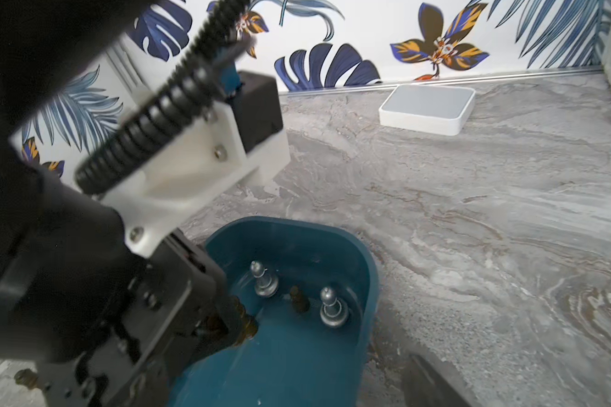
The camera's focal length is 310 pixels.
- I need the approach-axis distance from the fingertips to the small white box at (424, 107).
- It's 350mm.
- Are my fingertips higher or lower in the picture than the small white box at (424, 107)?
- The fingertips are lower in the picture.
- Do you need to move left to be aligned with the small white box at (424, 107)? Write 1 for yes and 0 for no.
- 0
